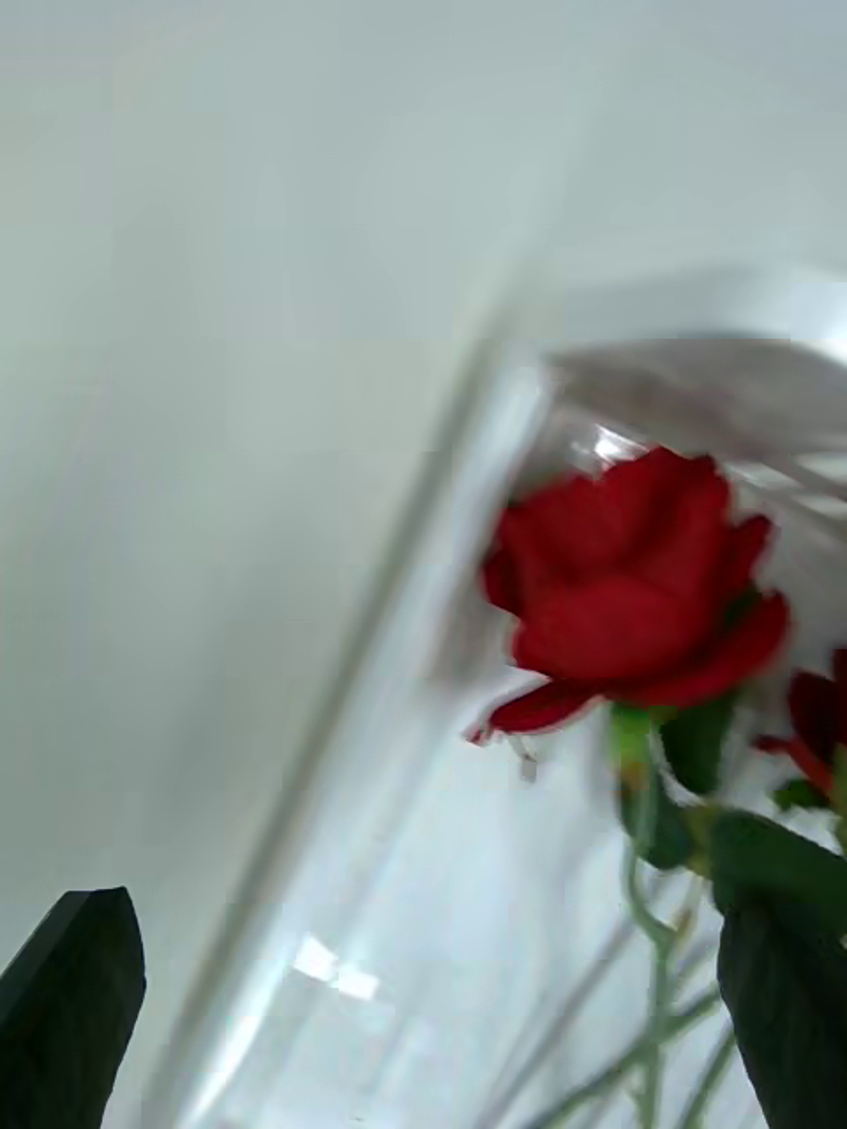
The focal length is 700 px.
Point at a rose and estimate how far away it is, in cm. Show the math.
Location: (627, 591)
Endpoints: (594, 477), (634, 704)
Size in the image = √((634 - 594)² + (704 - 477)²) = 230 px
Real size ≈ 7.4 cm
Distance = focal length × real size / size in the image = 700 × 7.4 / 230 = 22.5 cm
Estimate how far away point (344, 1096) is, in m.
0.292
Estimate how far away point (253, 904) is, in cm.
27.8
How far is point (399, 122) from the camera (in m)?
0.230
